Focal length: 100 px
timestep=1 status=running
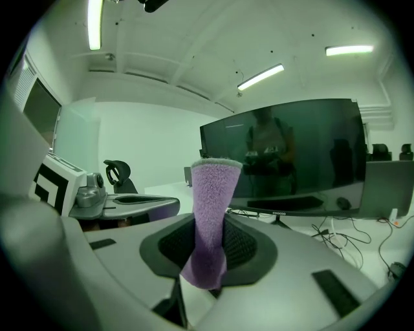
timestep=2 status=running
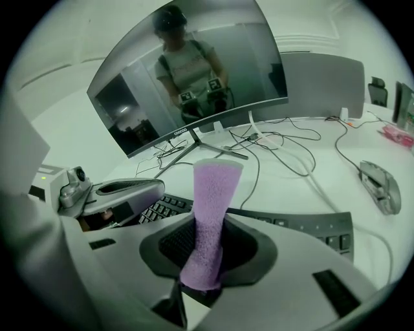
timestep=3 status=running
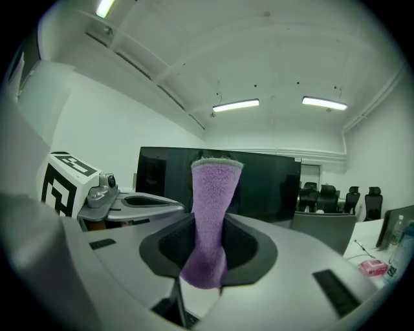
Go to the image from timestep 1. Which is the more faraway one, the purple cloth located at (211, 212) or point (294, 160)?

Point (294, 160).

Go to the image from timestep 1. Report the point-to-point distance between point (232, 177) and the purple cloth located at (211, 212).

41mm.

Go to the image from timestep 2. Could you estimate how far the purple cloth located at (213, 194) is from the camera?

95mm.

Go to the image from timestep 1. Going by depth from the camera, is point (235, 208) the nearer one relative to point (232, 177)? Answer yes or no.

No.

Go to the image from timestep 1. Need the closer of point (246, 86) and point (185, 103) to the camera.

Point (246, 86).

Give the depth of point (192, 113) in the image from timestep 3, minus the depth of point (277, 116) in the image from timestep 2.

3180mm.

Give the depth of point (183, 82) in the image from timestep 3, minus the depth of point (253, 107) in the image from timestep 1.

-829mm.

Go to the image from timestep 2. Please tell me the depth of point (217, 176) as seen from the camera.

100mm.

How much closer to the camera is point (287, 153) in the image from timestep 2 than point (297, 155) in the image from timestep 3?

2077mm.

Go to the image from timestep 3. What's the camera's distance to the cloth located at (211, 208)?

91mm.

